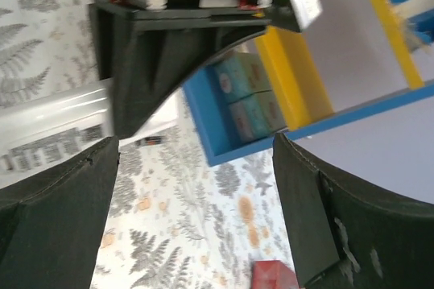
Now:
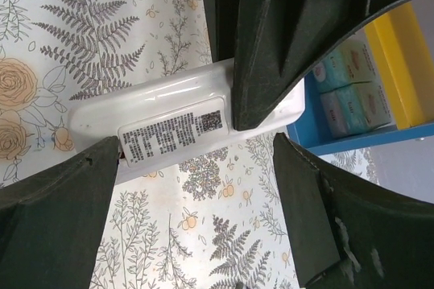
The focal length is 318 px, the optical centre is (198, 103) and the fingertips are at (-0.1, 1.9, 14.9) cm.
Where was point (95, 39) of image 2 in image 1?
out of view
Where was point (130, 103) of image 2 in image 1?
[18, 121]
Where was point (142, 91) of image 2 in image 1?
[30, 109]
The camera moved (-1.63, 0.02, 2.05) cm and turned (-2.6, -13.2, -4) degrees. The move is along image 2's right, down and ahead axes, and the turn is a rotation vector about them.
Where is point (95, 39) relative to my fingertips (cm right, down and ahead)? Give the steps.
In image 1: out of view, so can't triangulate
Estimated depth: about 28.2 cm
Right of the camera = (x - centre x) * depth / focal length = (95 - 198) * 28.2 / 318 = -9.1 cm
Down from the camera = (y - centre y) * depth / focal length = (39 - 103) * 28.2 / 318 = -5.7 cm
From the fingertips = (right, down, depth) - fingertips = (-9.1, -5.7, 28.2) - (-0.1, 1.9, 14.9) = (-9.0, -7.6, 13.3) cm
Would the fingertips close on that exact spot? no
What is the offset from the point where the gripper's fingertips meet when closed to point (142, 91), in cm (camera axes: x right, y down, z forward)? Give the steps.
In image 1: (30, 109)
Lens distortion: too large to triangulate
Estimated depth: about 15.4 cm
Right of the camera = (x - centre x) * depth / focal length = (142 - 198) * 15.4 / 318 = -2.7 cm
Down from the camera = (y - centre y) * depth / focal length = (91 - 103) * 15.4 / 318 = -0.6 cm
From the fingertips = (right, down, depth) - fingertips = (-2.7, -0.6, 15.4) - (-0.1, 1.9, 14.9) = (-2.6, -2.5, 0.5) cm
Would the fingertips close on that exact spot? no
